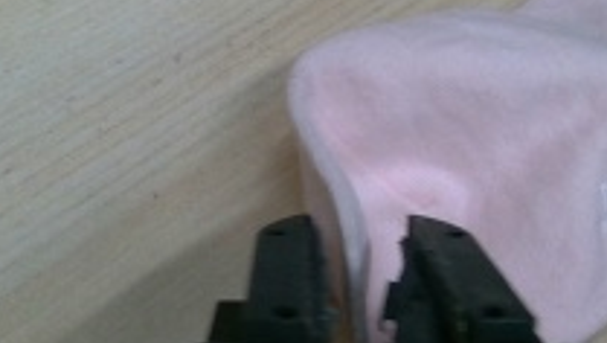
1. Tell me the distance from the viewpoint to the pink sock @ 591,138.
The distance from the camera to the pink sock @ 591,138 is 0.116m.
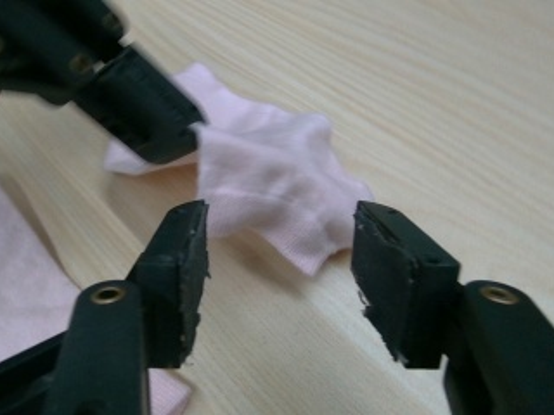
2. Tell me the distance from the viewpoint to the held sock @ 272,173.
The distance from the camera to the held sock @ 272,173 is 0.143m.
